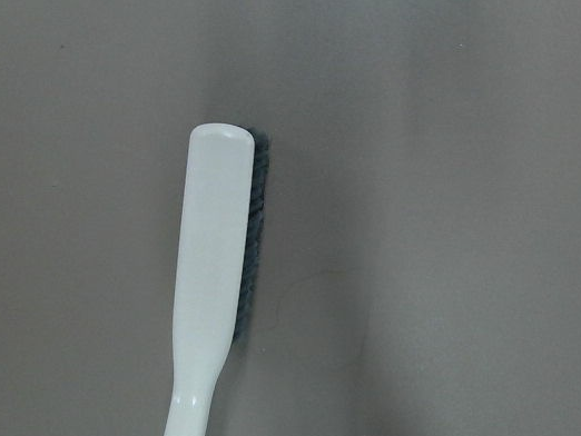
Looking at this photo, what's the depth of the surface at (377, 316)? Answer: The depth is 33.9 cm.
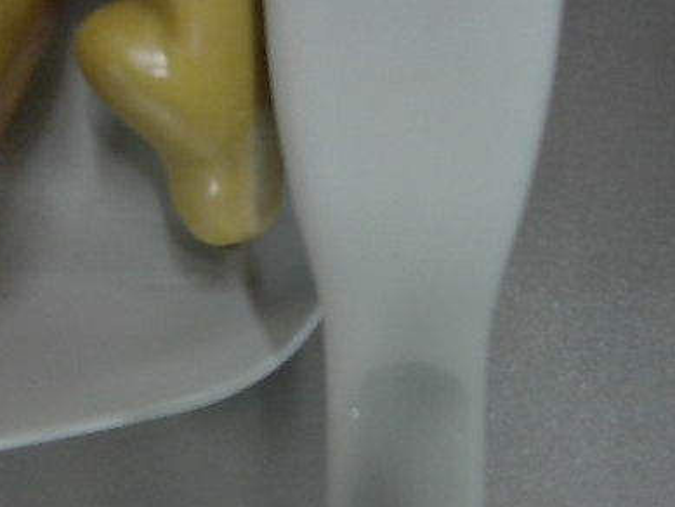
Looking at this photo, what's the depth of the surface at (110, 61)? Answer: The depth is 12.0 cm.
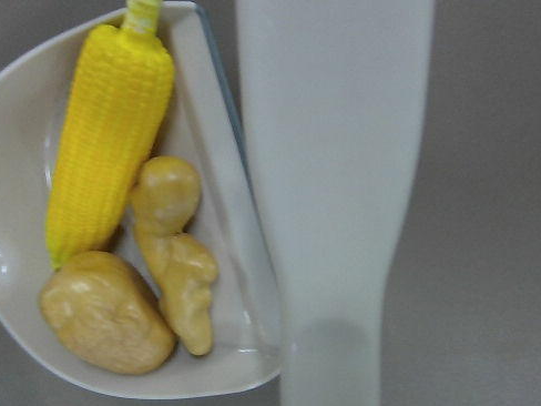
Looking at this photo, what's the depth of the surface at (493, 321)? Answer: The depth is 35.2 cm.
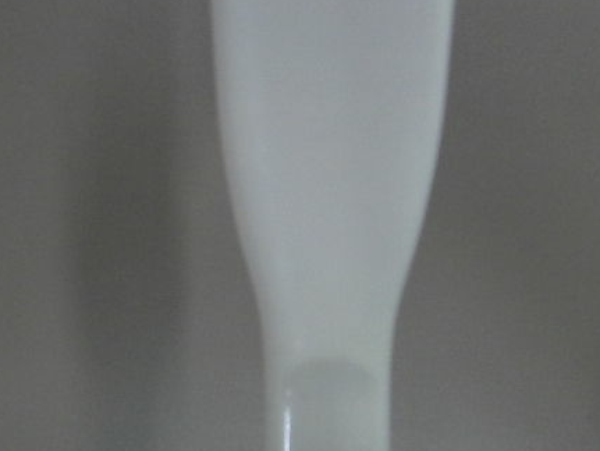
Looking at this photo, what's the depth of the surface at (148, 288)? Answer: The depth is 33.2 cm.
